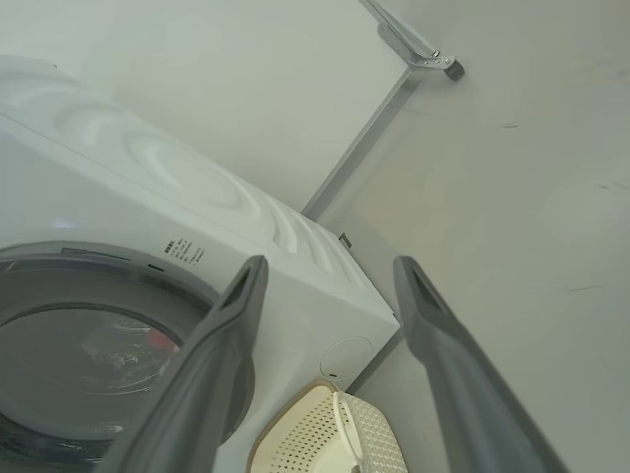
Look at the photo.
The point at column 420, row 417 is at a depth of 50.1 centimetres.
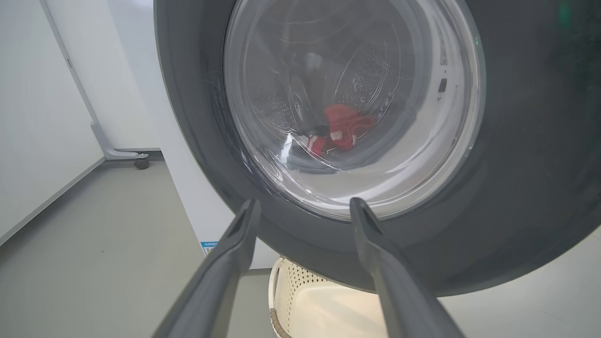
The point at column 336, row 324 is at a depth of 41.4 centimetres.
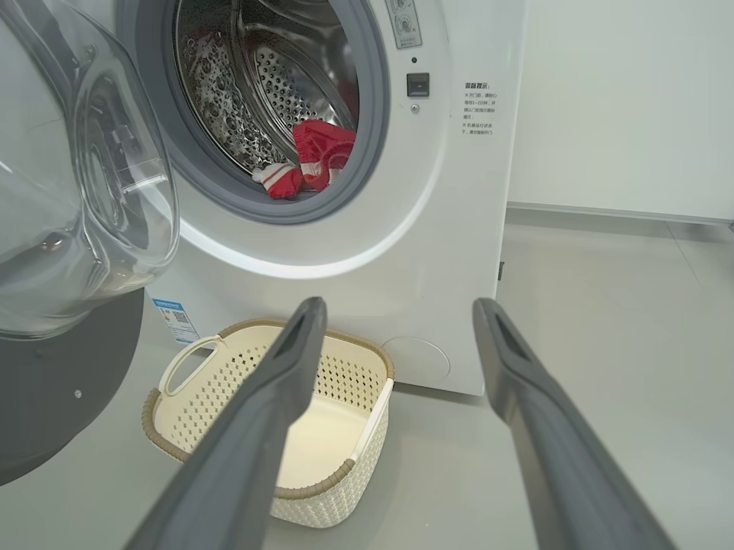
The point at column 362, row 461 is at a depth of 38.0 centimetres.
